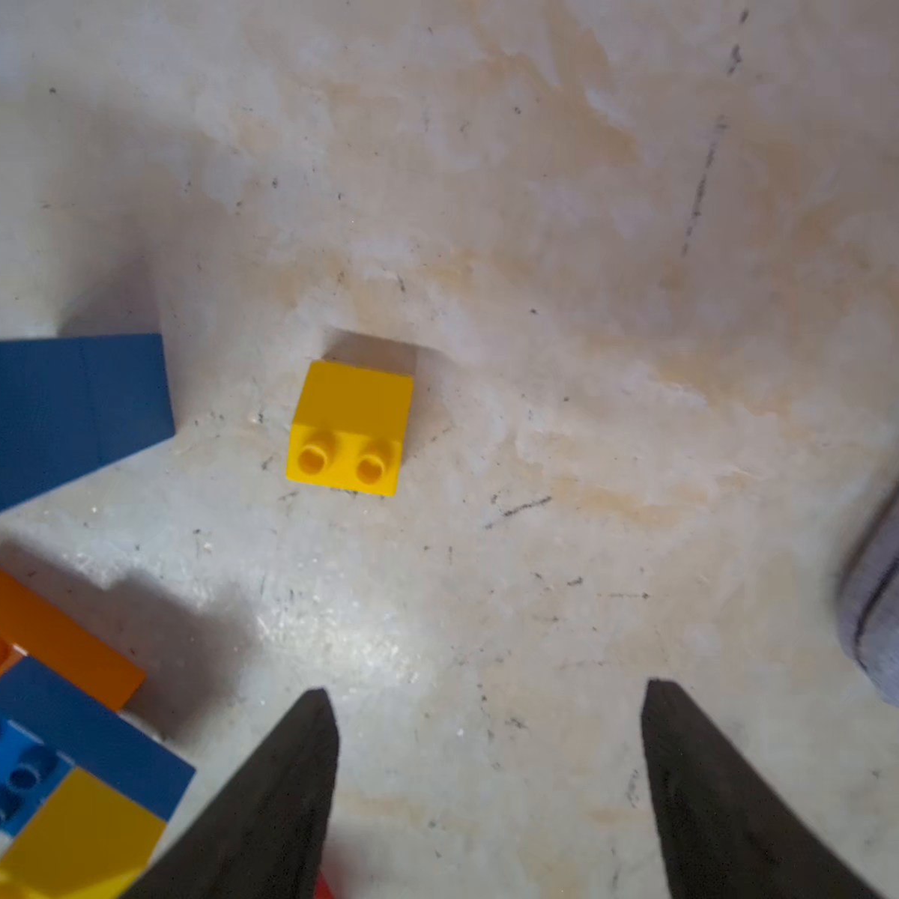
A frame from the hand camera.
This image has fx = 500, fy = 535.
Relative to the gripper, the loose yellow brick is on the left.
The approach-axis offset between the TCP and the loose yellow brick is 7.0 centimeters.
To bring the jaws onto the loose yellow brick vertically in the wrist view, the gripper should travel 2.6 centimeters up.
